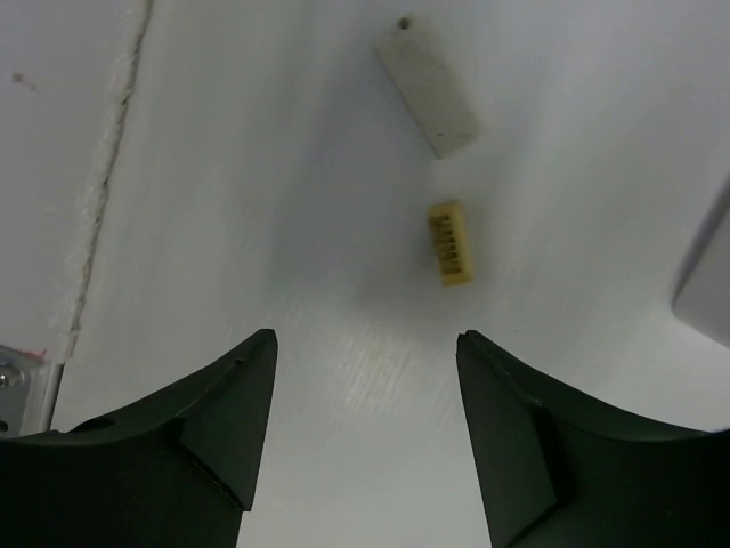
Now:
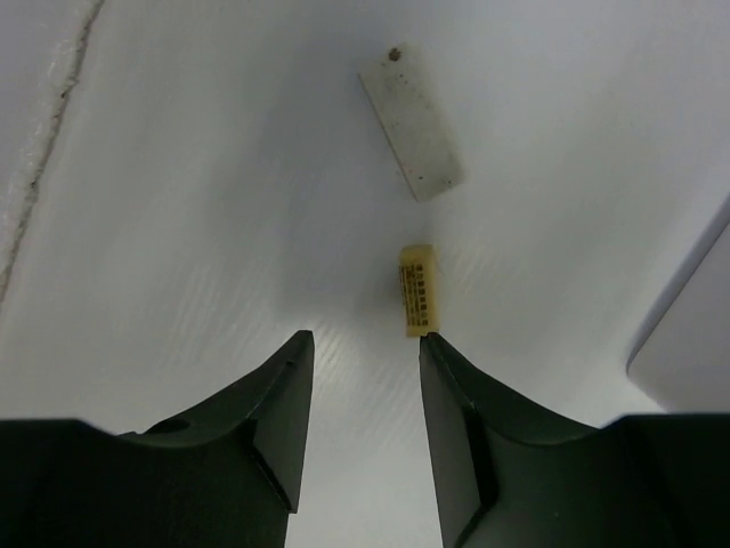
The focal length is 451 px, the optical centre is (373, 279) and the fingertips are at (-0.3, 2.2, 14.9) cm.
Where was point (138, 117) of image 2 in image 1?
[185, 113]
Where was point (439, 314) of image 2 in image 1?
[472, 261]
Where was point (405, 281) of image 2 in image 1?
[434, 232]
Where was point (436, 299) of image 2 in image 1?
[467, 247]
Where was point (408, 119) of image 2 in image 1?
[423, 81]
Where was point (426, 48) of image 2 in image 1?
[433, 17]
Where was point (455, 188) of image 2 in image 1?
[475, 143]
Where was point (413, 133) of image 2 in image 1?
[429, 93]
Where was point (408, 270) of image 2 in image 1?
[436, 220]
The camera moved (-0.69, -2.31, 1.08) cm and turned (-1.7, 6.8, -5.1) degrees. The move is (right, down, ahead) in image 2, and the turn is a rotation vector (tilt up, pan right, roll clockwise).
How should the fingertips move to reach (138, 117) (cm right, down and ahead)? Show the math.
Match in image 1: (185, 113)
Lens distortion: small
Corrected for the turn = (185, 113) rotated by (1.7, -6.8, 5.1) degrees = (133, 68)
Parallax in y = 68 − 117 = -49 px
Pixels from centre = 68 − 279 = -211 px
Depth = (focal length × move down − pixels from centre × move ahead) / parallax = (451 × (-2.31) − (-211) × 1.08) / (-49) = (-1041.81 − (-227.88)) / (-49) = -813.93 / (-49) = 16.6 cm
Right of the camera ≈ -8.8 cm
Down from the camera ≈ -6.1 cm
Offset = (right, down, depth) − fingertips = (-8.8, -6.1, 16.6) − (-0.3, 2.2, 14.9) = (-8.5, -8.3, 1.7) cm
Would the fingertips close on that exact spot? no
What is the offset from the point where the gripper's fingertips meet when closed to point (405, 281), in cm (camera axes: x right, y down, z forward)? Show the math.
Match in image 1: (434, 232)
Lens distortion: small
Corrected for the turn = (434, 232) rotated by (1.7, -6.8, 5.1) degrees = (385, 222)
Parallax in y = 222 − 281 = -59 px
Pixels from centre = 222 − 279 = -57 px
Depth = (focal length × move down − pixels from centre × move ahead) / parallax = (451 × (-2.31) − (-57) × 1.08) / (-59) = (-1041.81 − (-61.56)) / (-59) = -980.25 / (-59) = 16.6 cm
Right of the camera = (x − centre x) × depth / focal length = (405 − 373) × 16.6 / 451 = 1.2 cm
Down from the camera = (y − centre y) × depth / focal length = (281 − 279) × 16.6 / 451 = 0.1 cm
Offset = (right, down, depth) − fingertips = (1.2, 0.1, 16.6) − (-0.3, 2.2, 14.9) = (1.5, -2.1, 1.7) cm
Would the fingertips close on that exact spot? no
